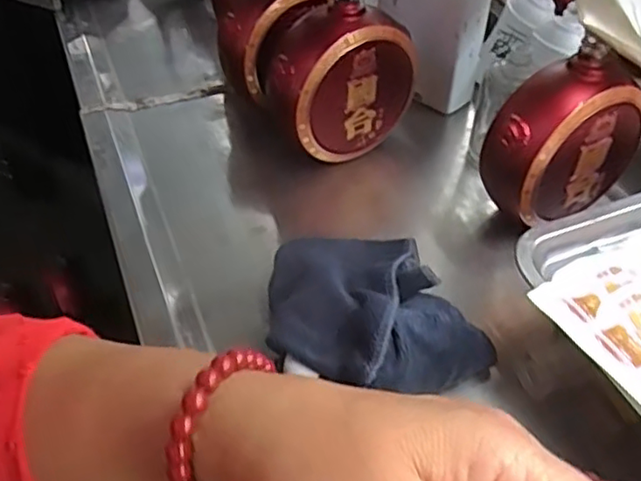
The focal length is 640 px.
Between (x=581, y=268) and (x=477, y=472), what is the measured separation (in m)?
0.30

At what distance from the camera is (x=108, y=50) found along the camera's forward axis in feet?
2.75

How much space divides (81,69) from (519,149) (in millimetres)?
614

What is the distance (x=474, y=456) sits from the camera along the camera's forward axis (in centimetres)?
17.3

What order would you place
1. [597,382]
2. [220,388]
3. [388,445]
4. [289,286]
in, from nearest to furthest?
[388,445], [220,388], [597,382], [289,286]

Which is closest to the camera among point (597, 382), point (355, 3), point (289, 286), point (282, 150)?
point (597, 382)

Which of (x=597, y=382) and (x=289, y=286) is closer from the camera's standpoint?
(x=597, y=382)

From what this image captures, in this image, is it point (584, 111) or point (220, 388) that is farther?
point (584, 111)

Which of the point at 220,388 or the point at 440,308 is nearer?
the point at 220,388

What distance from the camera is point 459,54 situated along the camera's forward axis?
60.3 cm

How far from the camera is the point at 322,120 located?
1.813 feet

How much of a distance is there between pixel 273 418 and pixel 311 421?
0.041ft

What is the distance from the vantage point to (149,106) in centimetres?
65.9

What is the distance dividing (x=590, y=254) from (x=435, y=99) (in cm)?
25.4

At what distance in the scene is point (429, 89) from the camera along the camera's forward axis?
621 millimetres

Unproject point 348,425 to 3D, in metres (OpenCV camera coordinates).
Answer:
(0.008, 0.052, 0.178)

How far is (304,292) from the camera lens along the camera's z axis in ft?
1.43

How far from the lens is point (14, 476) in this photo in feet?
0.81

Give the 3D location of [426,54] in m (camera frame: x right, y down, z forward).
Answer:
(0.101, -0.176, 0.598)

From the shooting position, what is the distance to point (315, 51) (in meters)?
0.52

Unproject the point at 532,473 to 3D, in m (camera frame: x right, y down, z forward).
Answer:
(0.058, 0.064, 0.172)

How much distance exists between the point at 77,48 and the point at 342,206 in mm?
444

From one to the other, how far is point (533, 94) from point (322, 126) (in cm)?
18.0
